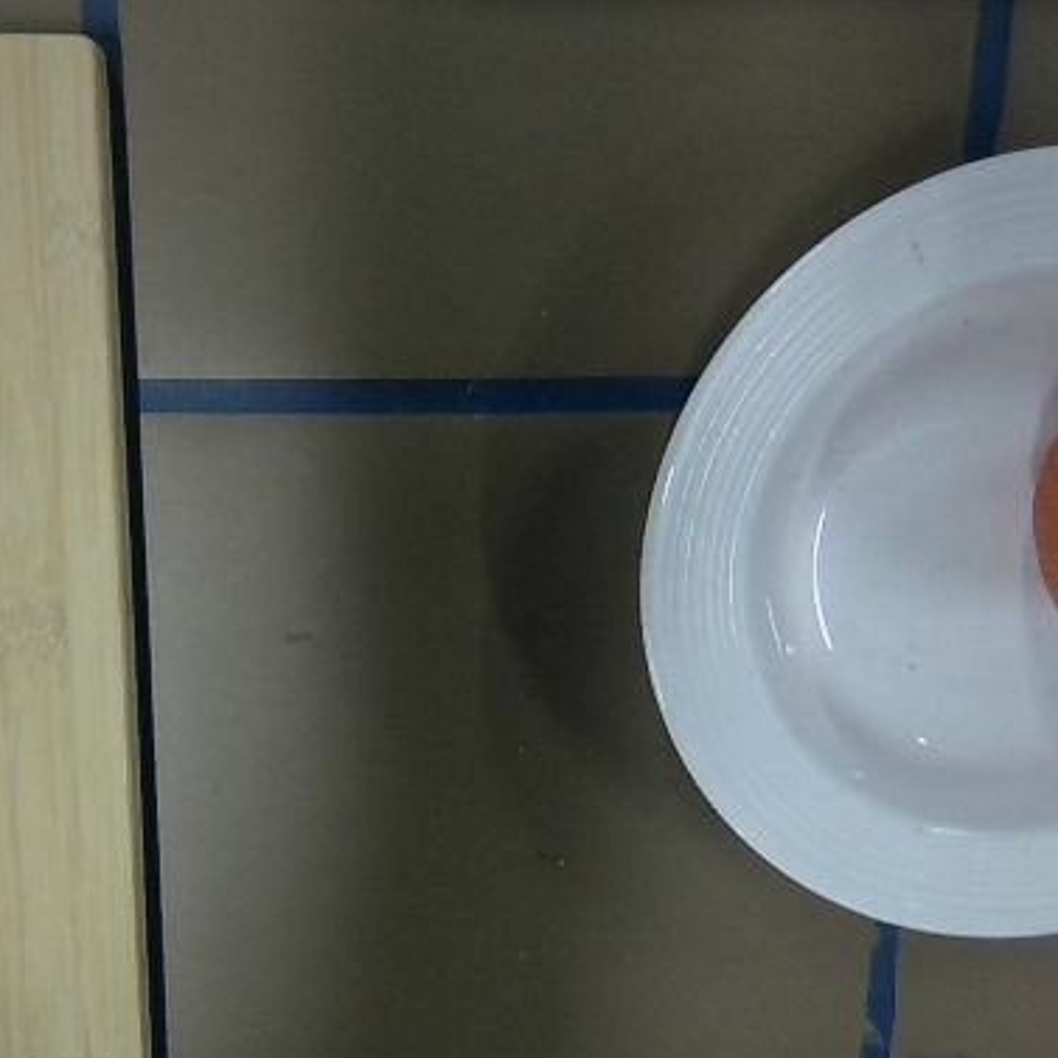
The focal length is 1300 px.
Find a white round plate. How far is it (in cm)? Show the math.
Position in the image: (885, 708)
Opposite edges: (962, 166), (962, 933)
Apparent size = 933 - 166 = 767 px
Actual size ≈ 21.7 cm
Distance from the camera = focal length * actual size / apparent size = 1300 * 21.7 / 767 = 36.8 cm
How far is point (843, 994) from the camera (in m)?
0.427
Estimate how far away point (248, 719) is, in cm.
40.0
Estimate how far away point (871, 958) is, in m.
0.424
